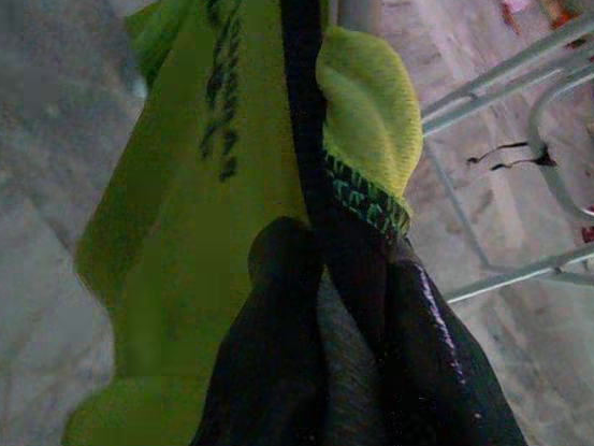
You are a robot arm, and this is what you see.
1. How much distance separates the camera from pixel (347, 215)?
~7.2 cm
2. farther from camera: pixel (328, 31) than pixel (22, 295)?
No
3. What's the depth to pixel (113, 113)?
~81.3 cm
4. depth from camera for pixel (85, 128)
~78.1 cm
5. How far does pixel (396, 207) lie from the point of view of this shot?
~7.1 cm
